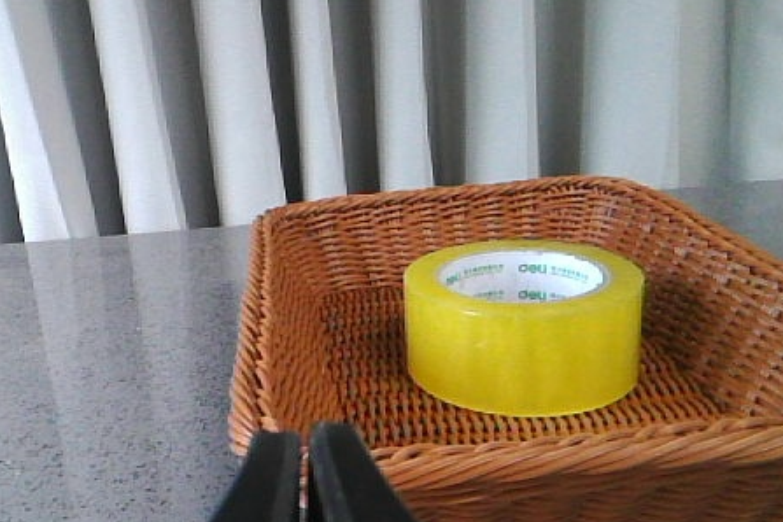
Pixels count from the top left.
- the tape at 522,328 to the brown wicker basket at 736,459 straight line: 4.9in
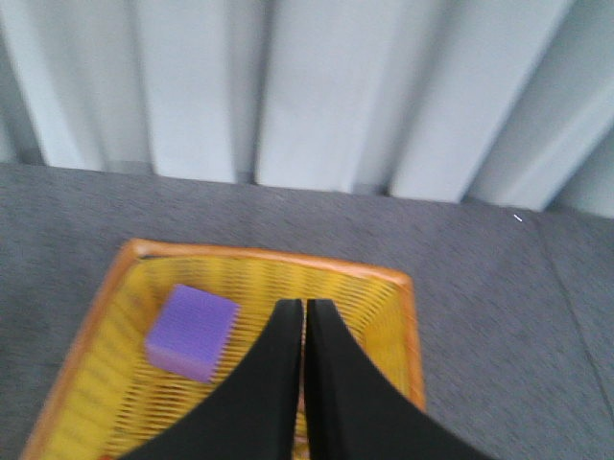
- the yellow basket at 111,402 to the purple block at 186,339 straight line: 3.3in
